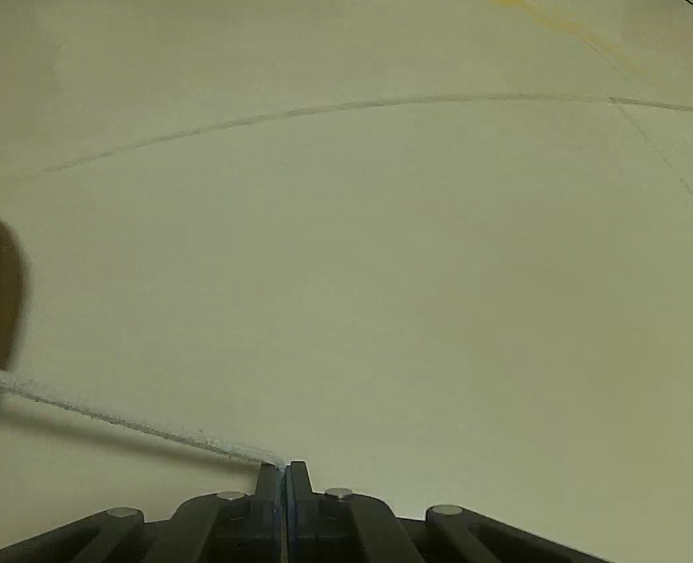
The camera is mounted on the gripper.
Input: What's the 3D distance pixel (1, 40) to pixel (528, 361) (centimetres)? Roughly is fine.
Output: approx. 49 centimetres
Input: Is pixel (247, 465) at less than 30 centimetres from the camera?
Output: yes
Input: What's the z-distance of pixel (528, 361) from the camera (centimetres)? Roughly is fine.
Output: approx. 18 centimetres
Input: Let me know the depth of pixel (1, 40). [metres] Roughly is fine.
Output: approx. 0.34 metres
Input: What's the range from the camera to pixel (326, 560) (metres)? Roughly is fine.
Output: approx. 0.09 metres
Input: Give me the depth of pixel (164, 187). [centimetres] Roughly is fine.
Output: approx. 22 centimetres
